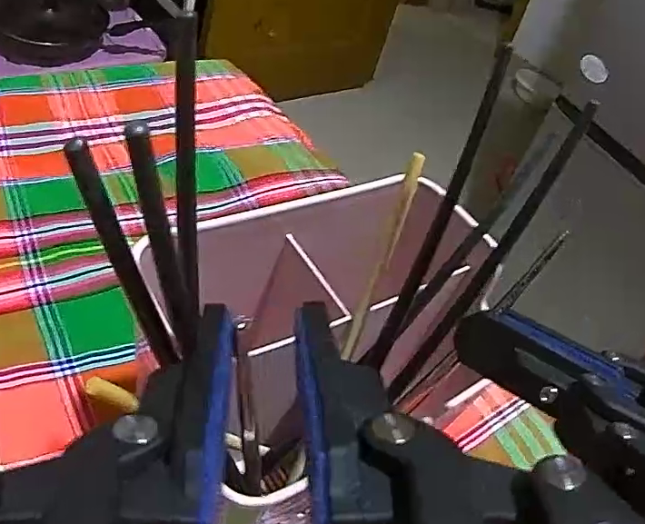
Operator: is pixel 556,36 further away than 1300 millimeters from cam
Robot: yep
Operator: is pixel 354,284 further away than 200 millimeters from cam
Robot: yep
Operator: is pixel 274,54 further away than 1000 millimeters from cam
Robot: yep
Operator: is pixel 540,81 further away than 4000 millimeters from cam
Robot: nope
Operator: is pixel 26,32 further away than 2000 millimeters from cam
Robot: nope
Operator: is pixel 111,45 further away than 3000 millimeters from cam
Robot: nope
